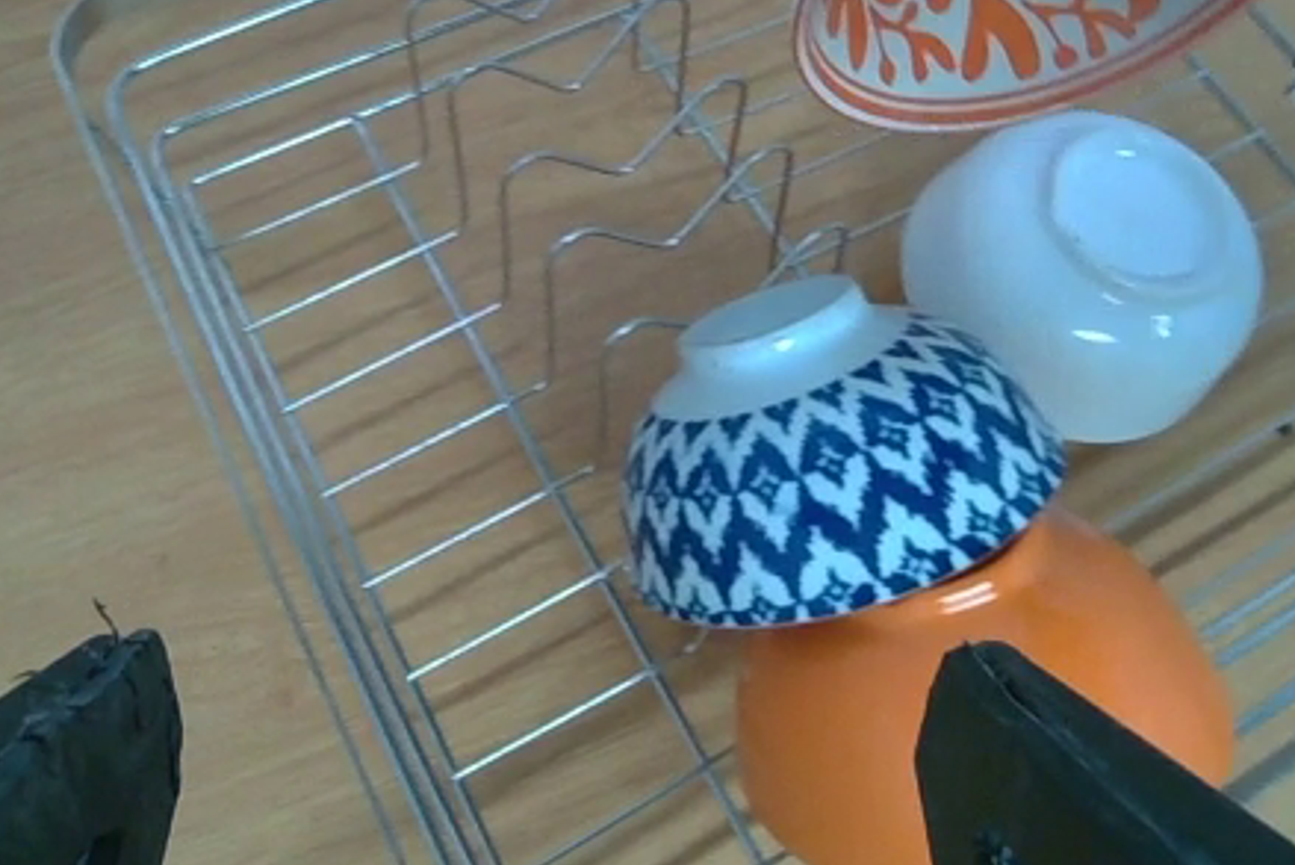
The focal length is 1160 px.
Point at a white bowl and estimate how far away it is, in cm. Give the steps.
Position in the image: (1084, 243)
Edge pixels: (969, 155), (1221, 373)
Apparent size = √((1221 − 969)² + (373 − 155)²) = 333 px
True size ≈ 9.9 cm
Distance from the camera = focal length × true size ÷ apparent size = 1160 × 9.9 ÷ 333 = 34.5 cm
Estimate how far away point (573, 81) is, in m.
0.445
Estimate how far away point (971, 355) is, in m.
0.280
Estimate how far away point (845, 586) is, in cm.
25.3
